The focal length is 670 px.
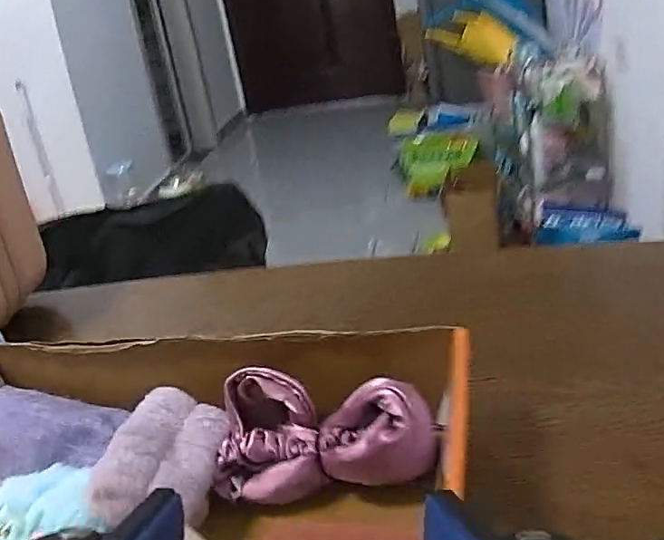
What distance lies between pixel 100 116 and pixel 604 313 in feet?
9.039

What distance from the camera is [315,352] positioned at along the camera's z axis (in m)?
0.364

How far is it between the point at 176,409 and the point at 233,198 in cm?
86.6

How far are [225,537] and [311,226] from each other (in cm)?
241.4

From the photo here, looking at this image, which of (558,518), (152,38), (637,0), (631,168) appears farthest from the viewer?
(152,38)

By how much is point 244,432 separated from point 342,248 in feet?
6.955

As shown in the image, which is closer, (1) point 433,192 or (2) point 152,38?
(1) point 433,192

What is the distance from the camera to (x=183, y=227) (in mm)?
1198

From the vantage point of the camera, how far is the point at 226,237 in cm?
120.2

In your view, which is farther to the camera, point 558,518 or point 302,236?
point 302,236

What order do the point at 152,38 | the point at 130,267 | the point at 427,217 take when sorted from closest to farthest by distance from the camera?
the point at 130,267 < the point at 427,217 < the point at 152,38

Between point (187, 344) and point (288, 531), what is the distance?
0.139m

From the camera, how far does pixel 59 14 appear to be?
2.501 meters

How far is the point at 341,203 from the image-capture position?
288.4cm

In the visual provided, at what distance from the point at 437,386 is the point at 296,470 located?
3.48 inches

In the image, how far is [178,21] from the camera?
3752mm

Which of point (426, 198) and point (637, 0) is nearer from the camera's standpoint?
point (637, 0)

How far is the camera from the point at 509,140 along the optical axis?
2.251 meters

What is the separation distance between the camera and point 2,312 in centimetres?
56.2

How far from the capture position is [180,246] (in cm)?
120.6

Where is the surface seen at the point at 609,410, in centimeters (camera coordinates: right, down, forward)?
(16.3, 7.9, 36.7)

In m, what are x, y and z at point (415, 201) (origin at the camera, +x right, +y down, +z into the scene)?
(0.339, -0.281, 2.741)

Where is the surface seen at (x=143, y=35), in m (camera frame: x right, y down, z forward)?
(-0.985, -1.267, 3.362)
